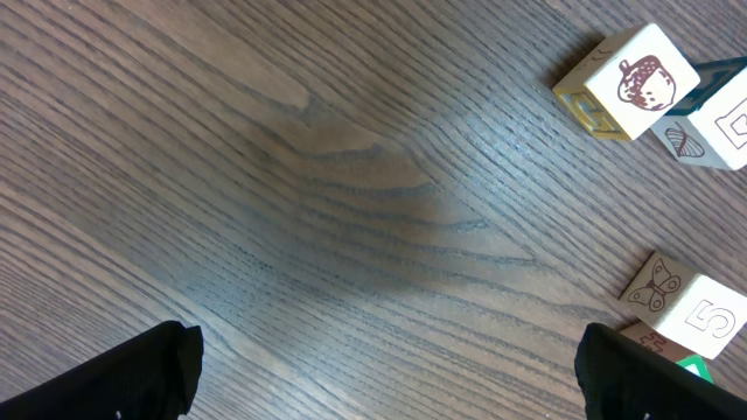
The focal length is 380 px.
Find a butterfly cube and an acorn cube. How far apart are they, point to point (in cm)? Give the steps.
Butterfly cube: at (684, 306), depth ≈ 15.9 cm
Acorn cube: at (632, 85), depth ≈ 13.8 cm
Offset in the image plane ≈ 9.4 cm
Depth offset = 15.9 - 13.8 = 2.1 cm
Distance = sqrt(offset in the image plane^2 + depth offset^2) = sqrt(9.4^2 + 2.1^2) = 9.6 cm
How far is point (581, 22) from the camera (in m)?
0.16
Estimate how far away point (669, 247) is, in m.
0.18
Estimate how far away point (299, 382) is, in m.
0.21
